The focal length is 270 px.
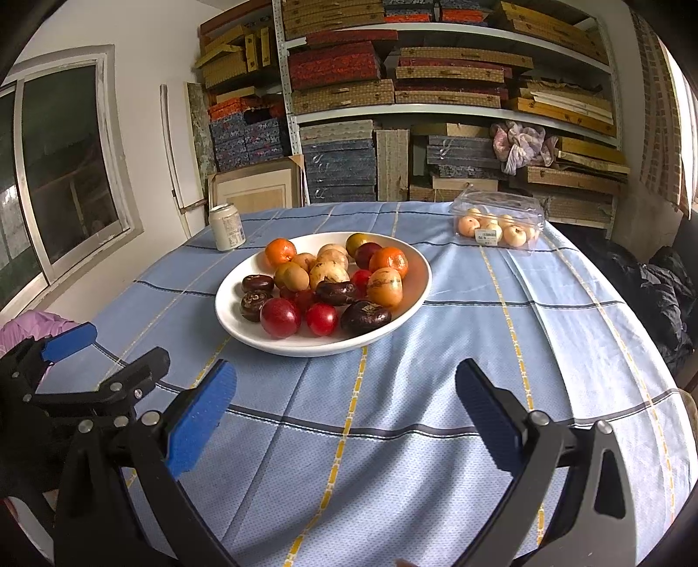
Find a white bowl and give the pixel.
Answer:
(419,284)

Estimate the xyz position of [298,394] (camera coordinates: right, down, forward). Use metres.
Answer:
(-0.040, 0.092, 0.214)

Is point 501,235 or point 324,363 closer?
point 324,363

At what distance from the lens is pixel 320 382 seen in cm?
22.3

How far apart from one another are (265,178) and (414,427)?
1.439 metres

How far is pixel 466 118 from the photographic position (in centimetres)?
109.3

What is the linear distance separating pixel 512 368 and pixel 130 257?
4.995 ft

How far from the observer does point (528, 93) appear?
0.800 m

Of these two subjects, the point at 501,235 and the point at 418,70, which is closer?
the point at 501,235

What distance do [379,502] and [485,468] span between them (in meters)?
0.076

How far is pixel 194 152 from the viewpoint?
1317 mm

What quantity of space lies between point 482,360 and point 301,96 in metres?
1.424

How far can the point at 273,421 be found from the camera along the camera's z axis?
7.53 inches

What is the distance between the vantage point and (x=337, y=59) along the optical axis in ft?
2.981

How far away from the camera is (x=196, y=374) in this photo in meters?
0.237

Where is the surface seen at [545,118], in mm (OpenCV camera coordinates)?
(983, -826, 837)

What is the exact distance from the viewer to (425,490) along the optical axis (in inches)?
5.14

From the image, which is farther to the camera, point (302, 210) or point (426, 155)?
point (426, 155)
